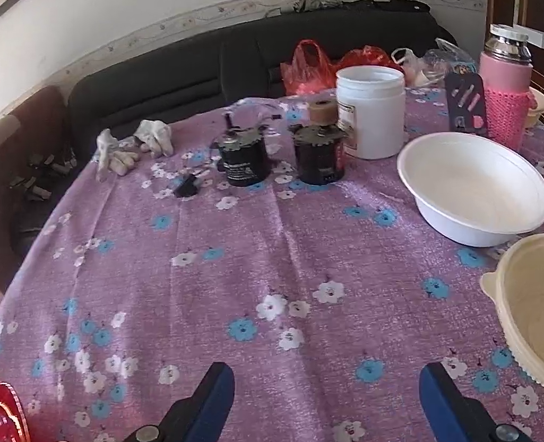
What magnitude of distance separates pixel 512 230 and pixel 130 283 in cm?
36.0

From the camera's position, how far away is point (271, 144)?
0.478 m

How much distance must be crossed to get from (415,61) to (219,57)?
807 mm

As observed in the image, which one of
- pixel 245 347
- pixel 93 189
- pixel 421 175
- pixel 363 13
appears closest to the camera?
pixel 245 347

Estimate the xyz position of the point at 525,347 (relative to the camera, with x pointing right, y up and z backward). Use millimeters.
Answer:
(151, -71, -141)

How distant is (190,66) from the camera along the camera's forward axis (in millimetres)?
1324

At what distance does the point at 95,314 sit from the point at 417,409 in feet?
1.027

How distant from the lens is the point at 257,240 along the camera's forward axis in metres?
0.321

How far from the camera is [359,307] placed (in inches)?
9.64

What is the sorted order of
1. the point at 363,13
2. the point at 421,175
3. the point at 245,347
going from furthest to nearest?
1. the point at 363,13
2. the point at 421,175
3. the point at 245,347

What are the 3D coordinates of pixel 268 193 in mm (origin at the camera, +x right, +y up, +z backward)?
(-5, 32, -386)

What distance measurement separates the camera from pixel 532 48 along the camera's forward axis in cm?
86.3

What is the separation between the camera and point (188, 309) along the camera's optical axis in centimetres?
27.9

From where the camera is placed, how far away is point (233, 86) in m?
1.312

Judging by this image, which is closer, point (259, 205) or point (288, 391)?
point (288, 391)

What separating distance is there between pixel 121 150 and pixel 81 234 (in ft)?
0.667

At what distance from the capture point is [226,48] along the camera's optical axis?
1.285 meters

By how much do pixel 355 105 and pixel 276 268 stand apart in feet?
0.711

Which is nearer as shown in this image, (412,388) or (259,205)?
(412,388)

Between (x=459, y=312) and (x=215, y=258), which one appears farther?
(x=215, y=258)

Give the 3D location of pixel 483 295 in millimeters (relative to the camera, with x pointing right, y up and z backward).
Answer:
(175, -57, -224)

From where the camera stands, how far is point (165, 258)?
0.335 meters

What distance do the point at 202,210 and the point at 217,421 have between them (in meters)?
0.320
